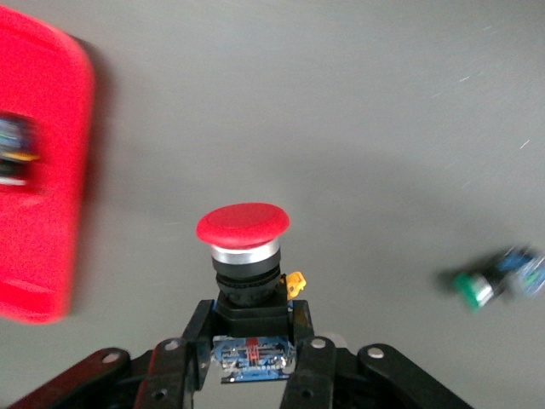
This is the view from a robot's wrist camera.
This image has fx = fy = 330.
Camera distance of the spot at (389, 214)? Answer in millimeters. Answer in JSON.
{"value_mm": 326}
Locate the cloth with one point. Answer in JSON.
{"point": null}
Find a red-capped push-button switch. Give the pixel, then the depth in millimeters. Answer in JSON.
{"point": [244, 256], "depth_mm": 131}
